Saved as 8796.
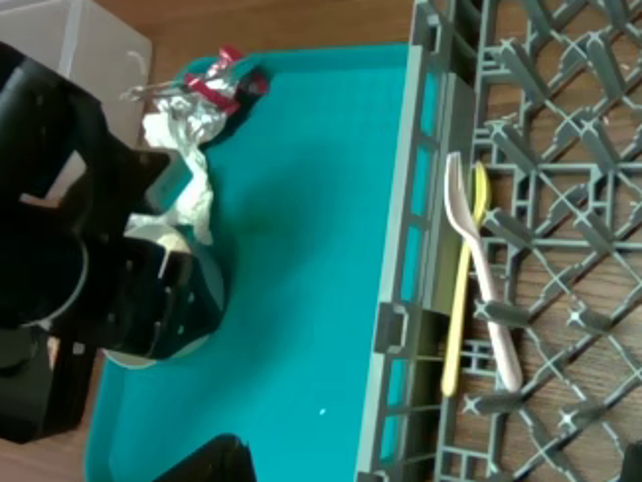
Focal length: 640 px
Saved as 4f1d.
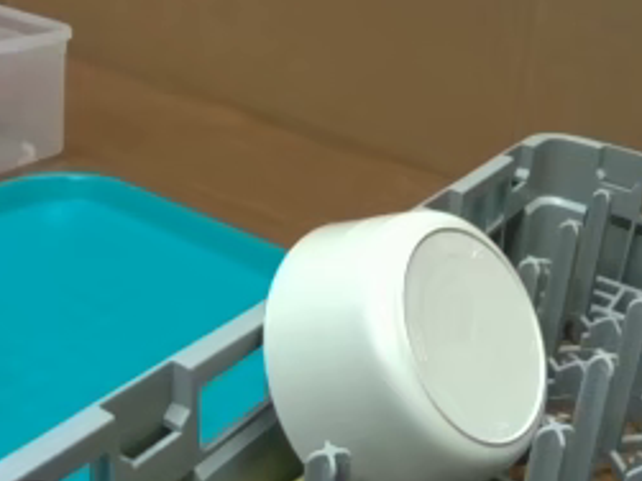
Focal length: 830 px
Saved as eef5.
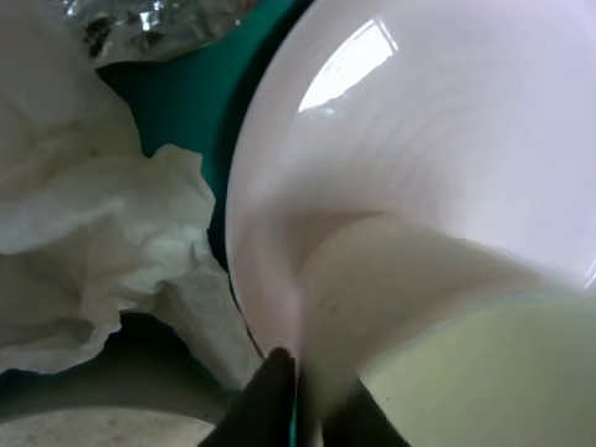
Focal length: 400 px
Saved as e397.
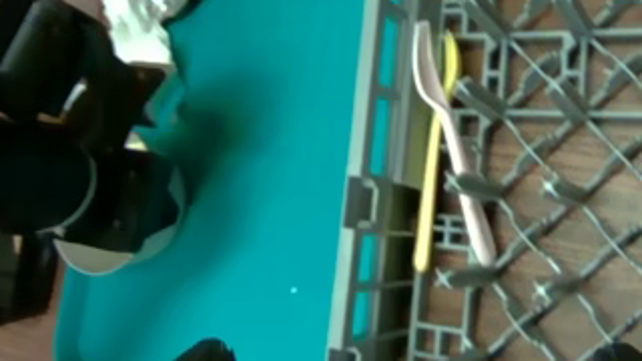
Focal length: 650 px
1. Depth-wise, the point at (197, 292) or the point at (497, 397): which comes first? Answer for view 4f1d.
I'd say the point at (497, 397).
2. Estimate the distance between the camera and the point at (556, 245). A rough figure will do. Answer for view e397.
0.39 meters from the camera.
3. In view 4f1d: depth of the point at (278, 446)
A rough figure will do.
The point at (278, 446) sits about 0.32 meters away.
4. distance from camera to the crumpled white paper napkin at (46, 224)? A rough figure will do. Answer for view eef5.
Depth: 0.10 meters.
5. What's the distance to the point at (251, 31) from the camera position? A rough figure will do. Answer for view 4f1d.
It's about 0.79 meters away.
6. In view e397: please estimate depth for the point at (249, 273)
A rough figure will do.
Around 0.52 meters.
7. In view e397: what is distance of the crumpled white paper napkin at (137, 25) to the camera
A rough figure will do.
0.57 meters.
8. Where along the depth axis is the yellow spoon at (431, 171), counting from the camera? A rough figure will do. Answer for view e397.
Estimated at 0.42 meters.
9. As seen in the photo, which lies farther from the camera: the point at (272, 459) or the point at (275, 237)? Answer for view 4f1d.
The point at (275, 237) lies farther out.
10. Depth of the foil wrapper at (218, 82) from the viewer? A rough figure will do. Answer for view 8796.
Approximately 0.56 meters.
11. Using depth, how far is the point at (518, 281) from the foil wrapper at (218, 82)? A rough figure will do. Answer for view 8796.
My estimate is 0.31 meters.
